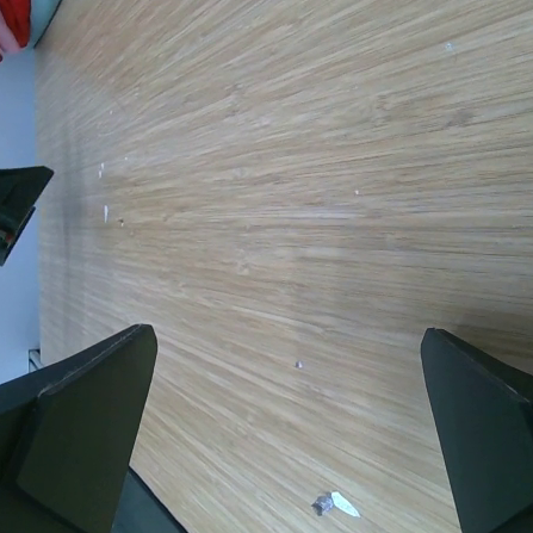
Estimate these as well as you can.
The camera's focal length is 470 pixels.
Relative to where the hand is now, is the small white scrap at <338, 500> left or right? For the small white scrap at <338, 500>, it's right.
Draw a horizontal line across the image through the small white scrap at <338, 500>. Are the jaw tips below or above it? The jaw tips appear above the small white scrap at <338, 500> in the image.
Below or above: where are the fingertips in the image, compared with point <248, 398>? In the image, the fingertips are above point <248, 398>.
